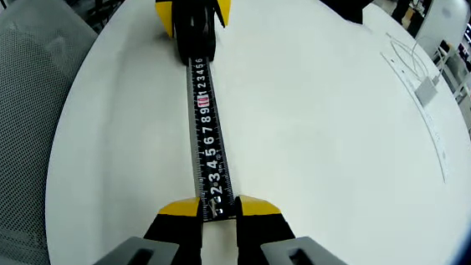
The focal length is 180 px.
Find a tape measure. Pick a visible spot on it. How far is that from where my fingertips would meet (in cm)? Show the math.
Where the fingertips would meet: pixel (219, 196), depth ~ 12.5 cm
Tape measure: pixel (213, 185), depth ~ 12.1 cm
Forward = object depth - fingertip depth = 12.1 - 12.5 = -0.4 cm
Right of the fingertips ~ -0.5 cm
Down from the fingertips ~ -1.1 cm
Straight-line distance = sqrt(forward**2 + right**2 + down**2) = sqrt((-0.4)**2 + (-0.5)**2 + (-1.1)**2) = 1.3 cm
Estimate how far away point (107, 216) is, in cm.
11.5
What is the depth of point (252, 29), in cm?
24.8
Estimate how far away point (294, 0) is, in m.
0.336
